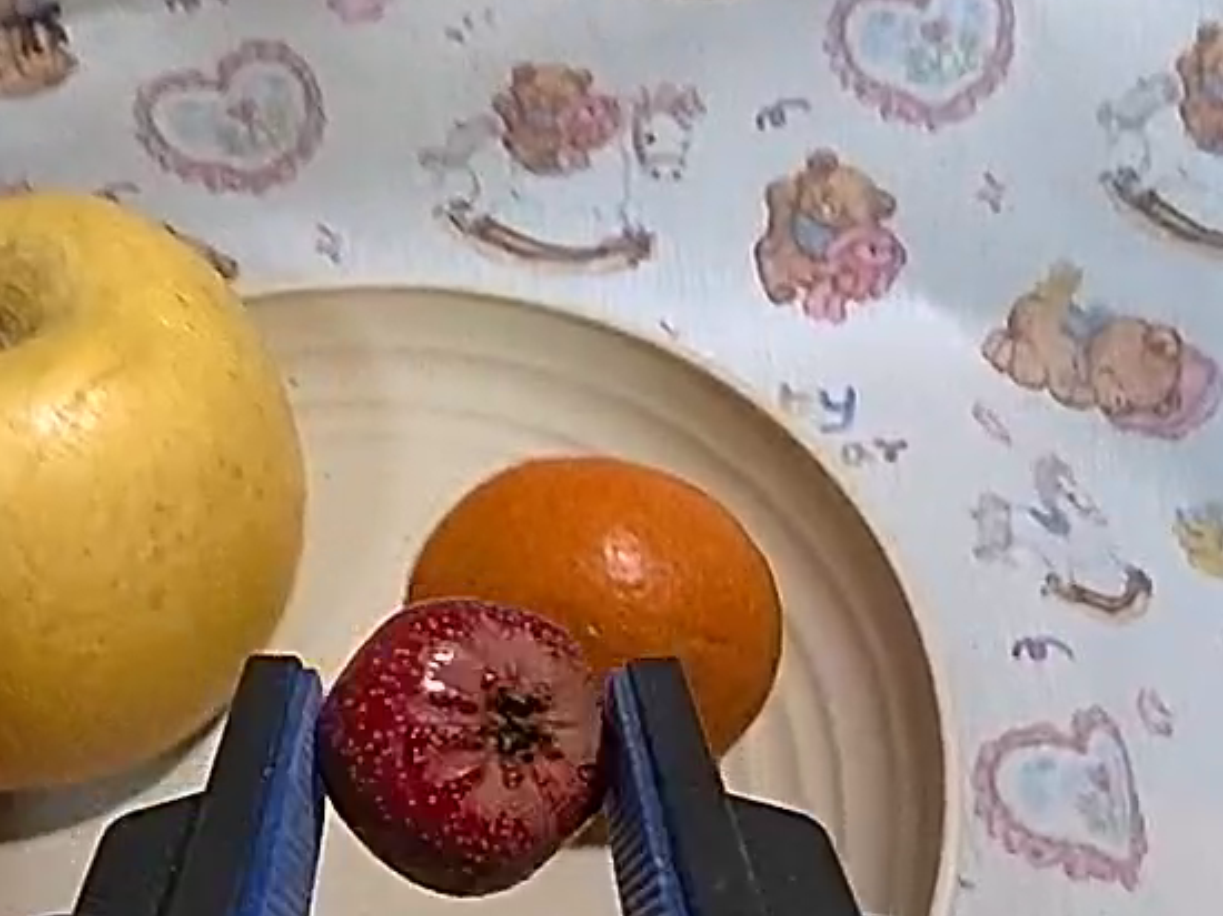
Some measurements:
Input: Claim one: the small dark red speckled fruit @ 456,734 is bigger than the big yellow fruit @ 23,454. Claim two: the big yellow fruit @ 23,454 is bigger than the small dark red speckled fruit @ 456,734. Which claim is true, claim one or claim two?
Output: Claim two
Input: To bring the camera into contact with one of the big yellow fruit @ 23,454 or the small dark red speckled fruit @ 456,734, which needs less travel?
Output: The small dark red speckled fruit
Input: If the image were rotated 180 degrees in its own plane, which side of the small dark red speckled fruit @ 456,734 would the big yellow fruit @ 23,454 be on, right or left?
Output: Right
Input: If the big yellow fruit @ 23,454 and the small dark red speckled fruit @ 456,734 were both pushed leftward across the camera's view, which of the big yellow fruit @ 23,454 or the small dark red speckled fruit @ 456,734 would be in the lead?
Output: The big yellow fruit
Input: Compared with the small dark red speckled fruit @ 456,734, is the big yellow fruit @ 23,454 the object that calls for a wider grip from the robot hand?
Output: Yes
